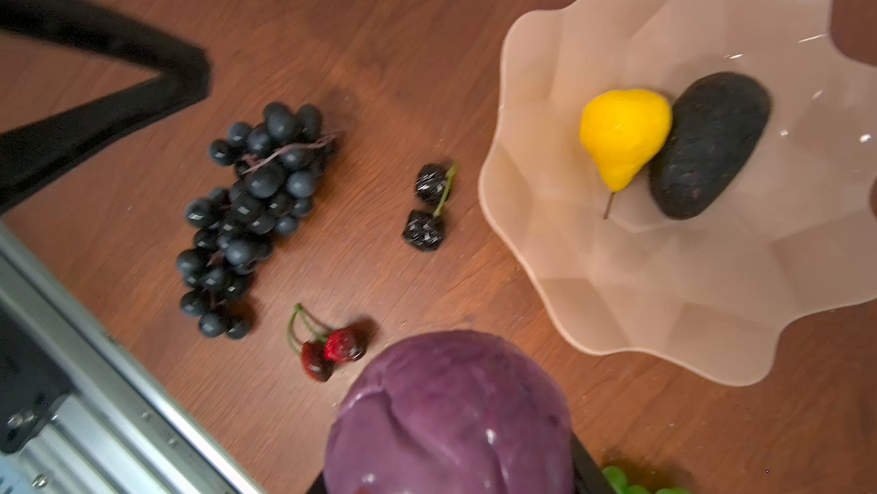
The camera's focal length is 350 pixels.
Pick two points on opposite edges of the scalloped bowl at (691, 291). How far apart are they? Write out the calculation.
Actual size ≈ 23.1 cm
Opposite edges: (531, 278), (841, 54)
Apparent size = √((841 - 531)² + (278 - 54)²) = 382 px
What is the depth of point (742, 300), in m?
0.23
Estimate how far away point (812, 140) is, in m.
0.23
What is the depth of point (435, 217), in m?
0.26
